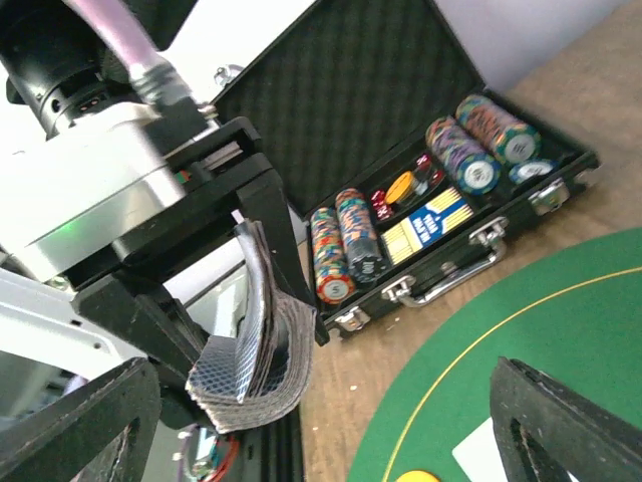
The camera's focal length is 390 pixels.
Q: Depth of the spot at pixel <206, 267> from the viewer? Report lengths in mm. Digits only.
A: 725
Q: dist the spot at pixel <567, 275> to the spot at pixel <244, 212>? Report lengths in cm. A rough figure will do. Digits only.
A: 27
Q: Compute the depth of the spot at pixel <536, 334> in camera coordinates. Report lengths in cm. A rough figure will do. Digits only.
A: 29
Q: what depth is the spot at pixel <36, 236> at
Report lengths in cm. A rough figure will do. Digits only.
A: 9
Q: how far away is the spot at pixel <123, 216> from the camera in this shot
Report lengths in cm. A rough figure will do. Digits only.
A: 10
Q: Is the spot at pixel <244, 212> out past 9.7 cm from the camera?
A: Yes.
